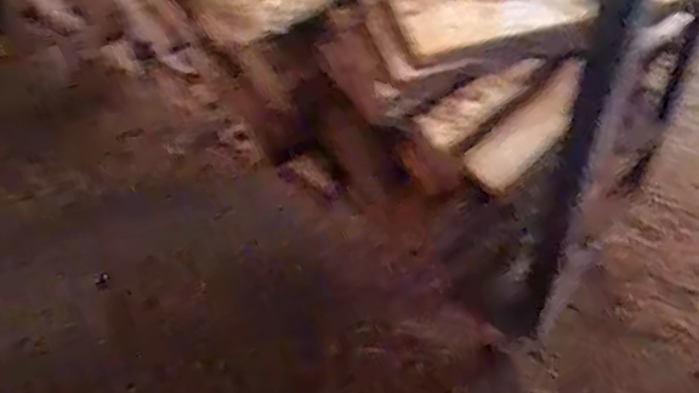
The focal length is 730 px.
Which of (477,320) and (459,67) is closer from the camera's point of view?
(459,67)

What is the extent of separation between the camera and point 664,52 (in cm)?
111.3

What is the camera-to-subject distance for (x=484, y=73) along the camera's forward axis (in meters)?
1.068

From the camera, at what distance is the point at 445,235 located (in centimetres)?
109.8

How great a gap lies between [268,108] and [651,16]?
62.5cm

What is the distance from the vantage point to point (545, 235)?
109.1 centimetres

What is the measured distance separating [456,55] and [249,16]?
313mm

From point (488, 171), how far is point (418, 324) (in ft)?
0.988

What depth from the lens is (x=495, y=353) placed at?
1.284m

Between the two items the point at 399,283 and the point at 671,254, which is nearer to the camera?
the point at 399,283

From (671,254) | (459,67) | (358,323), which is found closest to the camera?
(459,67)

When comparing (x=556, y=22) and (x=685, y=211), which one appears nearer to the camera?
(x=556, y=22)

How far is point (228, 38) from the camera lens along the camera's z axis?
1.091m

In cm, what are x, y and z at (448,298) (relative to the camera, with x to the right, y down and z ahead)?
(16.0, 16.4, 116.9)

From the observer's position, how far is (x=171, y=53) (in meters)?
1.493

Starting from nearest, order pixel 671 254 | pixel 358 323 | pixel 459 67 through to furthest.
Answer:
pixel 459 67 → pixel 358 323 → pixel 671 254

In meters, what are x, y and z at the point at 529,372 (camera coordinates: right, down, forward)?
(0.326, 0.318, 1.308)

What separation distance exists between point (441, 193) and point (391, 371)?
36.0 centimetres

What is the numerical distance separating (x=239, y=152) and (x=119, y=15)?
390mm

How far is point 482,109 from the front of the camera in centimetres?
108.4

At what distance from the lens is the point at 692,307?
1.447m

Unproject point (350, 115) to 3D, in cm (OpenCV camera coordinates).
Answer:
(0.2, -12.4, 111.6)

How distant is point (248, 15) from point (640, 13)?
0.565 m
